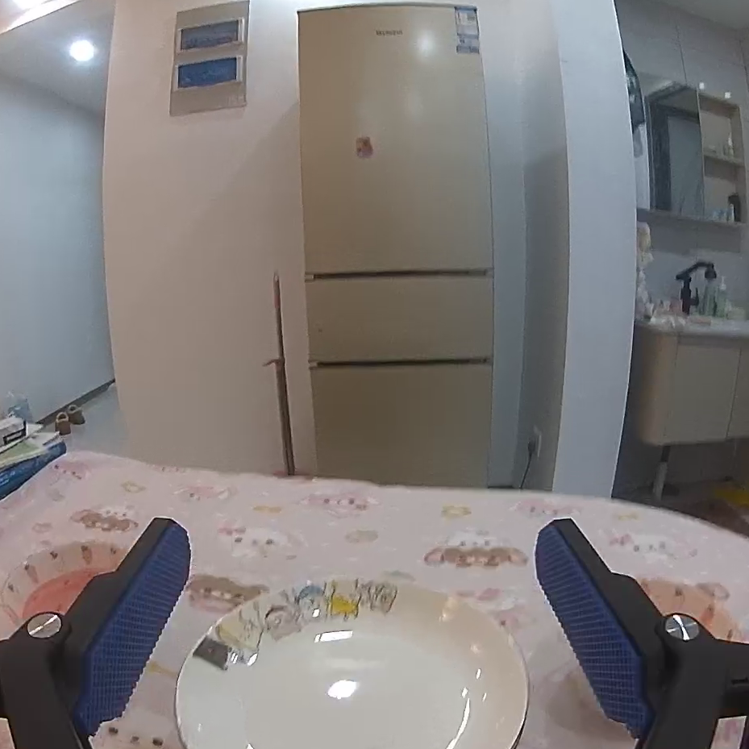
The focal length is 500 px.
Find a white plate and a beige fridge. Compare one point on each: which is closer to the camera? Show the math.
White plate: at (343, 708), depth ≈ 26.7 cm
Beige fridge: at (393, 78), depth ≈ 115.4 cm
Comparison: 26.7 < 115.4
Answer: white plate
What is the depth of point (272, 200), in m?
1.697
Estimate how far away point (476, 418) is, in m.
1.380
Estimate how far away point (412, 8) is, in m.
1.089
